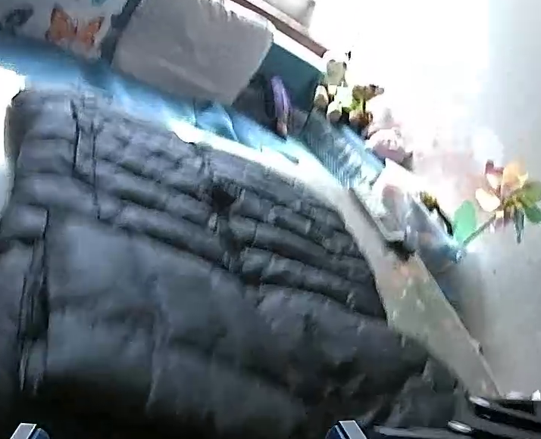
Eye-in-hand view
Q: Camera-to-spot at <370, 110> range? [feet] A rough figure will do. Reply in plain English.
A: Around 8 ft.
Q: Depth to the white pillow at <194, 42>, please. [feet] A rough figure will do. Reply in plain English.
A: Close to 6 ft.
Q: The spot at <317, 108> — depth? [feet] A rough figure will do. Reply in plain English.
A: It's 8 ft away.
Q: Next: the spot at <314, 103> or the spot at <113, 148>, which is closer to the camera? Reply in plain English.
A: It looks like the spot at <113, 148> is nearer.
Q: How far back from the lens is the spot at <264, 88>? [feet] A rough figure will do. Reply in plain English.
A: That's 7 ft.
Q: is the spot at <12, 169> further away than 0.59 ft from cam
Answer yes or no.
A: Yes.
